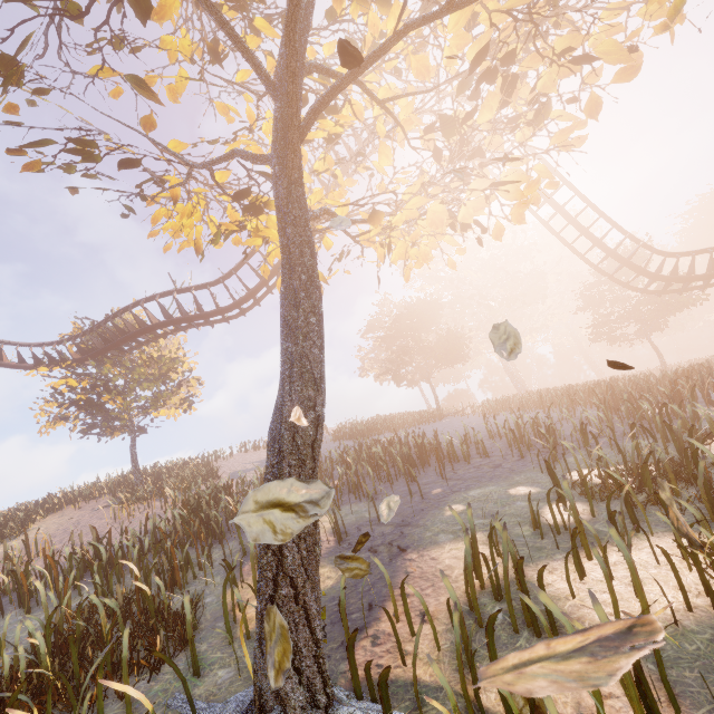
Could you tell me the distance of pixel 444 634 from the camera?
407cm

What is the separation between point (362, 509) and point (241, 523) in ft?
30.6

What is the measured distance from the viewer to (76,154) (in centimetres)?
462

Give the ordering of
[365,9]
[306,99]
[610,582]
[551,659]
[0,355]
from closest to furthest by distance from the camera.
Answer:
[551,659], [610,582], [306,99], [365,9], [0,355]

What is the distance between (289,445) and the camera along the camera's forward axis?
3.04 meters

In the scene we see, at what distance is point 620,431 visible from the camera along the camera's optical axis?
1078 cm

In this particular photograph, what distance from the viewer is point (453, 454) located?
1227cm

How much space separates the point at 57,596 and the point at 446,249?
39121 millimetres

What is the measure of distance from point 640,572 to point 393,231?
20.9 feet

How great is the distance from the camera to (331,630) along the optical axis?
4.66m

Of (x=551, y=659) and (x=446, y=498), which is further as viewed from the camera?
(x=446, y=498)

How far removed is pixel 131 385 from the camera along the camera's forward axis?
22.1 meters

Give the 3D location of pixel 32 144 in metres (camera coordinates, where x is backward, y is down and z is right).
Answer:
(-4.55, -2.71, -4.13)

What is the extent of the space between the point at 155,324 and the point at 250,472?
34.6 feet

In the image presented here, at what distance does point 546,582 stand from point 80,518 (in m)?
22.4

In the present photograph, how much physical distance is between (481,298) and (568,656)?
1592 inches

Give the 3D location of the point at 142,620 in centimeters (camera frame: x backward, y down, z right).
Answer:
(-546, 404, -329)

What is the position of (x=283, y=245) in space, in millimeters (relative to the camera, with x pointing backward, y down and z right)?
(-3625, -1127, -742)

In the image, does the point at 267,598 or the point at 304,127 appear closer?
the point at 267,598

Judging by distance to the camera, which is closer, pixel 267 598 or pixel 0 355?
pixel 267 598

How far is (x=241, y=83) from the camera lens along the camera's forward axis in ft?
22.9

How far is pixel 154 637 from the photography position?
211 inches

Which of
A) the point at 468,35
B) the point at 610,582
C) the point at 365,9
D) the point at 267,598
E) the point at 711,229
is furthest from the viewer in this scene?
the point at 711,229
